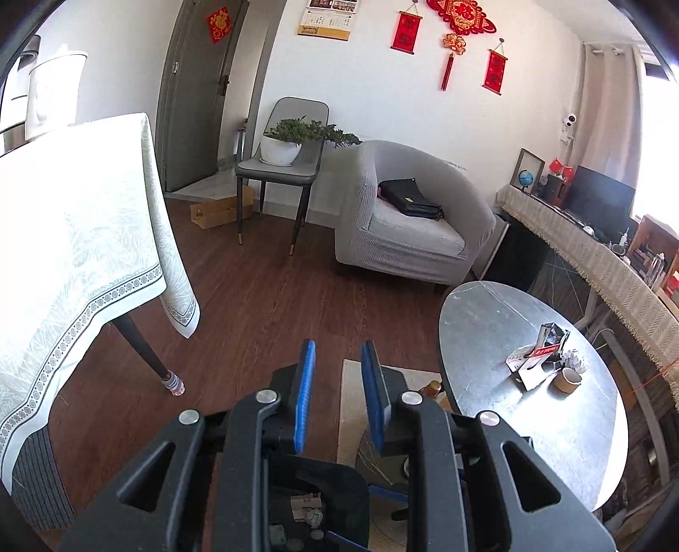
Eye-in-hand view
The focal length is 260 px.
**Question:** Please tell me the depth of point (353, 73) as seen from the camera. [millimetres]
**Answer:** approx. 1191 millimetres

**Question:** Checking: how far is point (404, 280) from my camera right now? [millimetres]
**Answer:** approx. 1416 millimetres

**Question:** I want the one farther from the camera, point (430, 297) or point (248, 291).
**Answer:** point (430, 297)

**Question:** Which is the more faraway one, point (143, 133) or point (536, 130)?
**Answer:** point (536, 130)

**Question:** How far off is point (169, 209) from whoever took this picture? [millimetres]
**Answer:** approx. 1555 millimetres

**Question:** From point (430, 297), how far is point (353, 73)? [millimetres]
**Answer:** approx. 1397 millimetres

